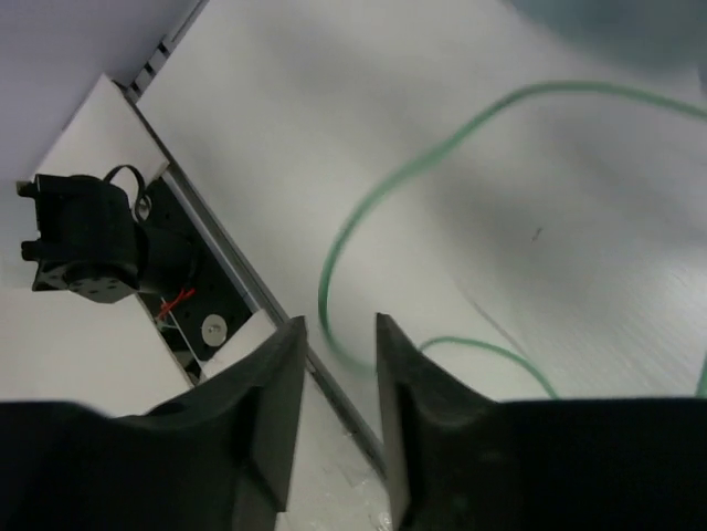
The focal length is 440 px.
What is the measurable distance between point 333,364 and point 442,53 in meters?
0.265

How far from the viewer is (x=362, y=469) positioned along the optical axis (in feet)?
1.075

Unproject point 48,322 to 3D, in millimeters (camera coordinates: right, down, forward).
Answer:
(-387, 67, 542)

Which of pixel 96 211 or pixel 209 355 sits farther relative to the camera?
pixel 209 355

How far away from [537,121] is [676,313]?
0.153 m

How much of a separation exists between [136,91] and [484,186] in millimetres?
456

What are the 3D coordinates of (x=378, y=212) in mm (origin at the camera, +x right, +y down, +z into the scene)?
(18, -45, 355)

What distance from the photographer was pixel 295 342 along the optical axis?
12.0 cm

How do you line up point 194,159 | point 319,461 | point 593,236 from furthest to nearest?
point 194,159, point 319,461, point 593,236

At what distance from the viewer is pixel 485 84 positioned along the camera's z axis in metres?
0.328

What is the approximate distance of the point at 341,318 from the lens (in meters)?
0.356

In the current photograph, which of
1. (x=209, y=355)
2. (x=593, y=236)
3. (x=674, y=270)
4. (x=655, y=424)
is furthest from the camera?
(x=209, y=355)

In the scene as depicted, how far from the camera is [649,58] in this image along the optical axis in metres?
0.280

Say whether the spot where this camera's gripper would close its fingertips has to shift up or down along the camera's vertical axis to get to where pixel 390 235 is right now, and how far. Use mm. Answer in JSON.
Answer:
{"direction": "up", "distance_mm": 46}

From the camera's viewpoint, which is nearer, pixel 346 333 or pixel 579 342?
pixel 579 342

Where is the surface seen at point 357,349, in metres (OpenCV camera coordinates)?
(0.001, 0.063, 0.346)

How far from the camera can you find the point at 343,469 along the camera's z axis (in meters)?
0.335

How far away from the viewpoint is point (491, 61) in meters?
0.328

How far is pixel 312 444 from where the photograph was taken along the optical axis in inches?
13.78

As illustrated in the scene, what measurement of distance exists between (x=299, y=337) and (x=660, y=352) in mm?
237

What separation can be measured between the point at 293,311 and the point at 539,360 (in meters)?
0.200

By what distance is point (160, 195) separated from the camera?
0.469 metres

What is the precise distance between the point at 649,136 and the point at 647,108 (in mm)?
19

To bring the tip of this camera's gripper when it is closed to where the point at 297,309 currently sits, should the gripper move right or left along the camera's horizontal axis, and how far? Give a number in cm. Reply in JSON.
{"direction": "left", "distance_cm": 4.5}

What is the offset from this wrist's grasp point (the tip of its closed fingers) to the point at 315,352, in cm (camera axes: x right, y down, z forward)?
(-2.8, 5.0, 21.5)

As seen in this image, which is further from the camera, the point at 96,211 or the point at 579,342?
the point at 96,211

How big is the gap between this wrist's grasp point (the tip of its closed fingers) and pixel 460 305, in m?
0.184
